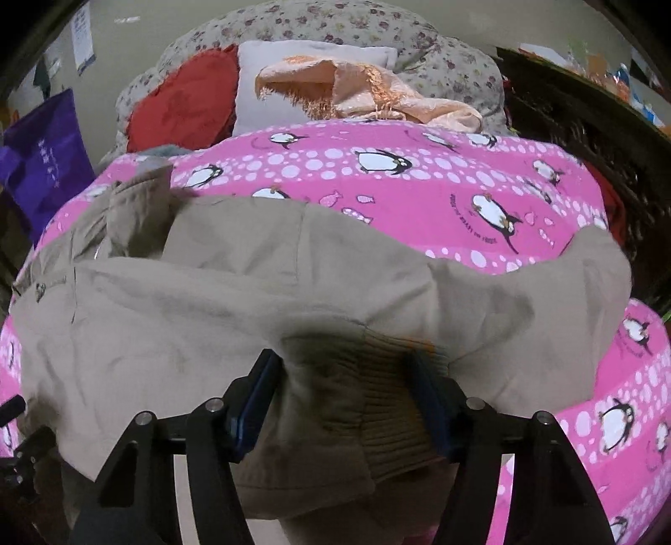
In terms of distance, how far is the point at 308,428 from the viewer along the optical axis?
9.2cm

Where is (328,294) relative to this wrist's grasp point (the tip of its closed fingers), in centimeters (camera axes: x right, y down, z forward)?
(-0.7, -3.3, 0.0)

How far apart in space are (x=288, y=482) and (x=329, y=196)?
0.192 meters

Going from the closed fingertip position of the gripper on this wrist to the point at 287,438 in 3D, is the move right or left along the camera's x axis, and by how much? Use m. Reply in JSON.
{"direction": "left", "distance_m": 0.022}

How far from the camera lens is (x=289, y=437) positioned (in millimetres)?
90

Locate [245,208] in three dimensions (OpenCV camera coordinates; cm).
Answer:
(-6.5, -5.3, 16.3)

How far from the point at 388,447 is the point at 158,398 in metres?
0.116

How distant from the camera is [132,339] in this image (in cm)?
11.2

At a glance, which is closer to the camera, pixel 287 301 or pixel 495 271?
pixel 287 301

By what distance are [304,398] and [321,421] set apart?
0.012m

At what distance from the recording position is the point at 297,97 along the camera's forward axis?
43.9cm

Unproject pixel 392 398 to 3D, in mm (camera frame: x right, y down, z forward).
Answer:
(23, 49, 105)

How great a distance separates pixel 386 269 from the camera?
0.141 metres

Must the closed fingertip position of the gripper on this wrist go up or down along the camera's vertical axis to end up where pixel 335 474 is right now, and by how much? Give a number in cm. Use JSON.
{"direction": "down", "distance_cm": 3.8}

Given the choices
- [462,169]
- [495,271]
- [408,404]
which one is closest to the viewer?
[408,404]

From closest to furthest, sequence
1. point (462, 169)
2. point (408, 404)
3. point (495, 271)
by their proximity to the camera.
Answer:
point (408, 404) < point (495, 271) < point (462, 169)

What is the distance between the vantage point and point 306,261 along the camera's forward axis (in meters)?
0.137

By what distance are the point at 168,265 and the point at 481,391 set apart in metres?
0.180

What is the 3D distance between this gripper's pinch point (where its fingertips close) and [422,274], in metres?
0.064

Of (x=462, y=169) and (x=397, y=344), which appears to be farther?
(x=462, y=169)

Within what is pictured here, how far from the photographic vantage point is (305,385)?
0.325 ft

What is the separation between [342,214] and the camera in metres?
0.158

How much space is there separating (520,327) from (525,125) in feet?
3.066

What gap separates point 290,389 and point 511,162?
37.9 cm

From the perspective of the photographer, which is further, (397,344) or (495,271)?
(495,271)

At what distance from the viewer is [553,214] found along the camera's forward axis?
0.671 ft

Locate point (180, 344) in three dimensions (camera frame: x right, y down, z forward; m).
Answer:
(-0.083, 0.030, 0.113)
